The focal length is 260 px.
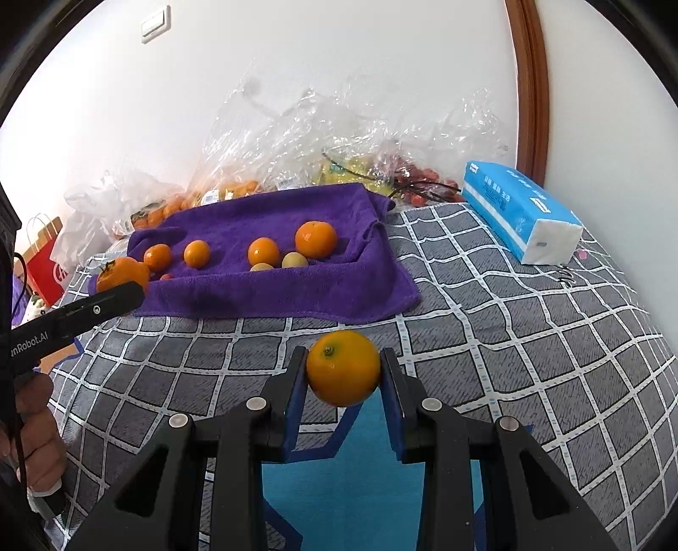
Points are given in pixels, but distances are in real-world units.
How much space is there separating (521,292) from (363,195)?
20.8 cm

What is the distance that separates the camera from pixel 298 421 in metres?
0.083

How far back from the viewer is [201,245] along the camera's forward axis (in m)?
0.267

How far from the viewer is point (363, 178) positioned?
1.205ft

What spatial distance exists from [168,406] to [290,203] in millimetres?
300

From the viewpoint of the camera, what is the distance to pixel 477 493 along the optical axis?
82 millimetres

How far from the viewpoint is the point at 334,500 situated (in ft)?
0.308

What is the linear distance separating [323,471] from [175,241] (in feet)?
1.256

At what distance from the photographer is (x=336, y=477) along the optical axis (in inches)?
4.09

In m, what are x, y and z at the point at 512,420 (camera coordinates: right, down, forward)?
(0.054, 0.043, 0.064)

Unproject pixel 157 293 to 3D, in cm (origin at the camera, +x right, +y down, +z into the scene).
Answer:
(-17.7, 0.4, 20.3)

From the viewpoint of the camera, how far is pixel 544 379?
0.401 ft

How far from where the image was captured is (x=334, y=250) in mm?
254

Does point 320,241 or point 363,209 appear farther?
point 363,209

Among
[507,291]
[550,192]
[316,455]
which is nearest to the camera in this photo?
[316,455]

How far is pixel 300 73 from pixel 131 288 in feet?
1.534

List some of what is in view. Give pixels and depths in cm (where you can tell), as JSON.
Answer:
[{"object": "blue tissue pack", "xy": [521, 210], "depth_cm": 20.1}, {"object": "towel", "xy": [276, 293], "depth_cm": 19.6}, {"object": "red paper bag", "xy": [45, 263]}, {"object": "checked grey cloth", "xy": [509, 339], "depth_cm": 15.1}]

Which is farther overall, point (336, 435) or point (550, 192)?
point (550, 192)
